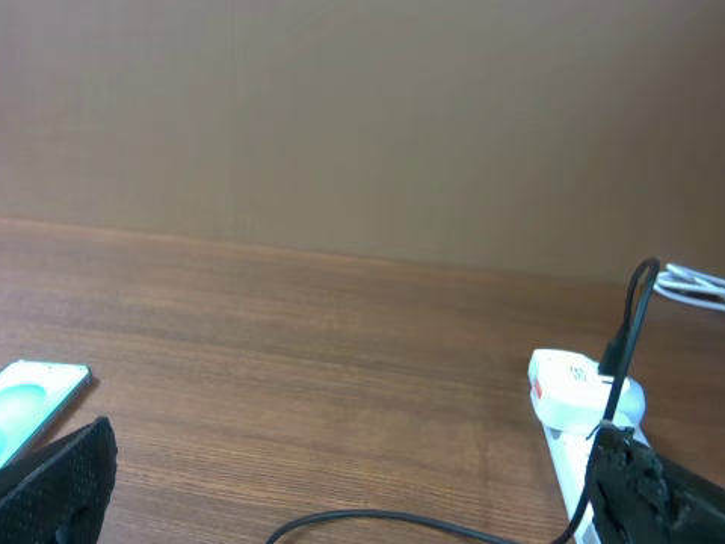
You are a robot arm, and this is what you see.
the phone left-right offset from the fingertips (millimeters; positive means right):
-242
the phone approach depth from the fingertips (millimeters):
190
